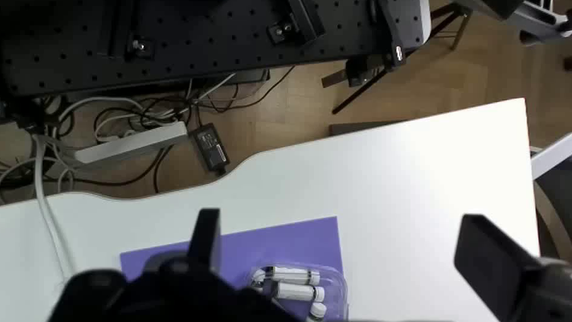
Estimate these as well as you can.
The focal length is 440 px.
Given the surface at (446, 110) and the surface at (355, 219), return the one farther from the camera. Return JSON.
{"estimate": "surface at (446, 110)"}

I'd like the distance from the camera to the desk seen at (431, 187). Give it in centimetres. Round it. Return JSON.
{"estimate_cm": 73}

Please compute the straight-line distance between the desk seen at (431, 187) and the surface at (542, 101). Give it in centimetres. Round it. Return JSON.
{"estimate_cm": 127}

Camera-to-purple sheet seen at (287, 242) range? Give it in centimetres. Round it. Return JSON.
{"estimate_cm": 66}

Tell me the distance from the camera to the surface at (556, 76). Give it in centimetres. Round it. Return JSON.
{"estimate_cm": 175}

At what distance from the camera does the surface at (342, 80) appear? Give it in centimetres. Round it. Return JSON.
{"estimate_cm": 76}

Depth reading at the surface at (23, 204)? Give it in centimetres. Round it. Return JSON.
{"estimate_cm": 56}

